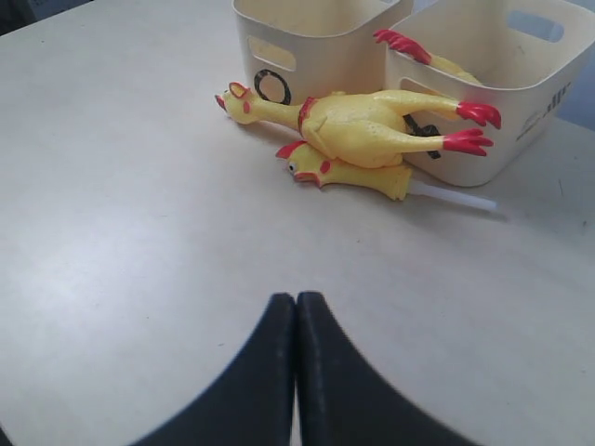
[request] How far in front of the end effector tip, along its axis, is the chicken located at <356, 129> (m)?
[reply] 0.381
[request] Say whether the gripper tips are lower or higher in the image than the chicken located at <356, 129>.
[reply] Lower
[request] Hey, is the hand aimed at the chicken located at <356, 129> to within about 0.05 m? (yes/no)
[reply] No
